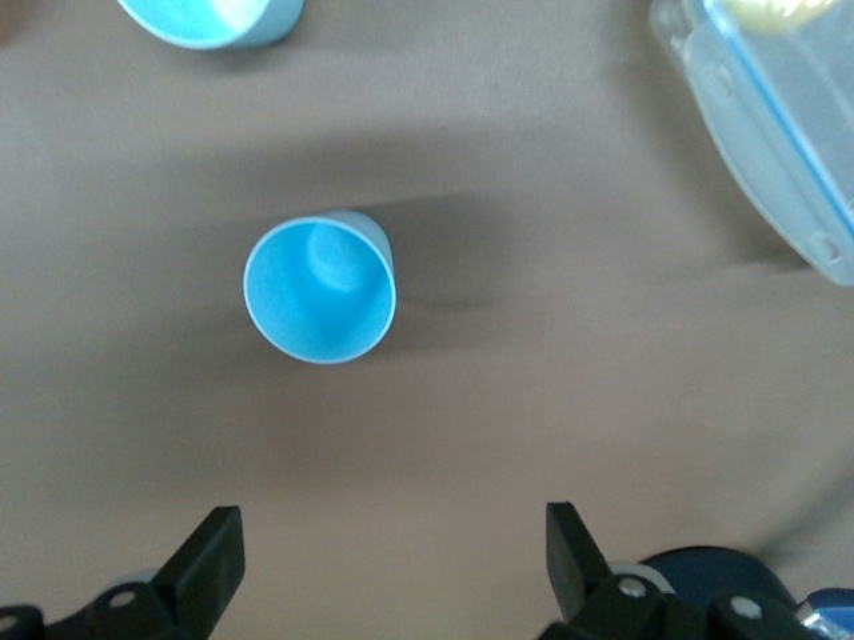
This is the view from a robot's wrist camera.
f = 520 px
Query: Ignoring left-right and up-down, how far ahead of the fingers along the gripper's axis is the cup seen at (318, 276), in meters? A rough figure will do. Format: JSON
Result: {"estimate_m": 0.19}
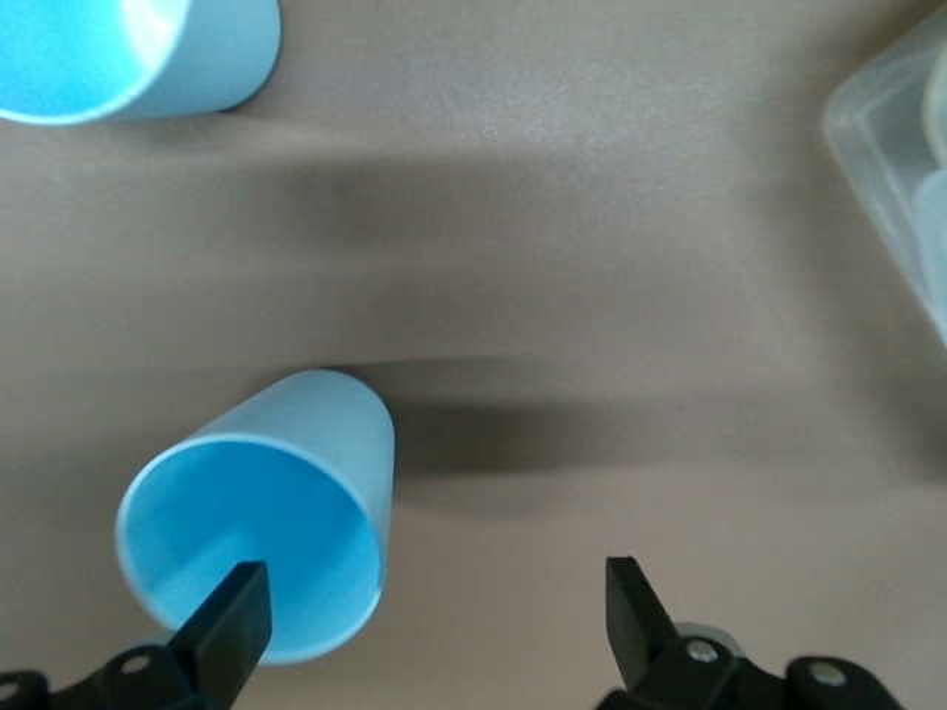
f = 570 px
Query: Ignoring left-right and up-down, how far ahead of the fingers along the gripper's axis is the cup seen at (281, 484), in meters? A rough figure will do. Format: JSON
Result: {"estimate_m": 0.07}
